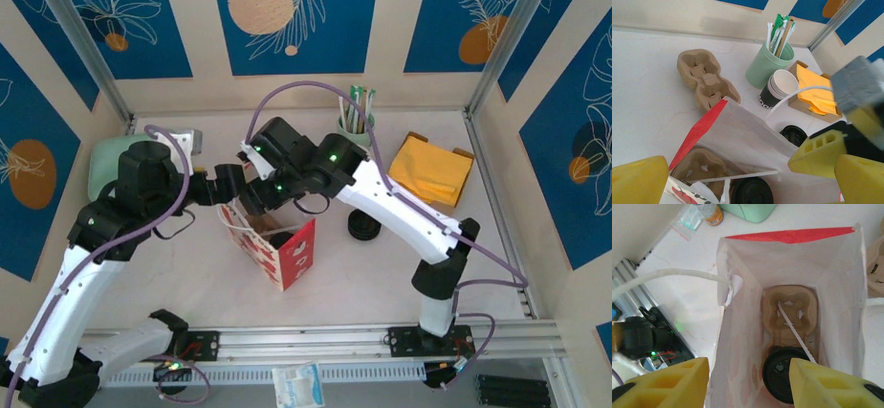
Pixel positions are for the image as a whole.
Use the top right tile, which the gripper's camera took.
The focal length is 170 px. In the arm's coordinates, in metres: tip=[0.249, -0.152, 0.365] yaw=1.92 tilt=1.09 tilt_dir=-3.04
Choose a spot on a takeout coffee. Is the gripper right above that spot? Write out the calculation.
Takeout coffee: pixel (775, 91)
Spot straight below the gripper: (686, 199)
Offset right in the picture ≈ 0.183 m
Offset up in the picture ≈ 0.264 m
Picture right, in the arm's axes = (cos(yaw), sin(yaw)) = (cos(1.92), sin(1.92)) = (-0.342, 0.940)
Picture up, in the arm's axes = (-sin(yaw), cos(yaw)) = (-0.940, -0.342)
Move = offset right · picture right + offset up · picture up = 0.183 · (-0.342, 0.940) + 0.264 · (-0.940, -0.342) = (-0.311, 0.082) m
New position = tip + move = (0.249, -0.152) + (-0.311, 0.082) = (-0.062, -0.070) m
Length of the move = √((-0.311)² + 0.082²) = 0.322 m
Lined up (within 0.02 m)? 0.322 ≥ 0.02, so no
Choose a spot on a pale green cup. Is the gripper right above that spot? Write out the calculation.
Pale green cup: pixel (768, 63)
Spot straight below the gripper: (686, 199)
Offset right in the picture ≈ 0.160 m
Offset up in the picture ≈ 0.354 m
Picture right, in the arm's axes = (cos(yaw), sin(yaw)) = (cos(1.92), sin(1.92)) = (-0.342, 0.940)
Picture up, in the arm's axes = (-sin(yaw), cos(yaw)) = (-0.940, -0.342)
Move = offset right · picture right + offset up · picture up = 0.160 · (-0.342, 0.940) + 0.354 · (-0.940, -0.342) = (-0.387, 0.029) m
New position = tip + move = (0.249, -0.152) + (-0.387, 0.029) = (-0.138, -0.123) m
Length of the move = √((-0.387)² + 0.029²) = 0.388 m
Lined up (within 0.02 m)? 0.388 ≥ 0.02, so no
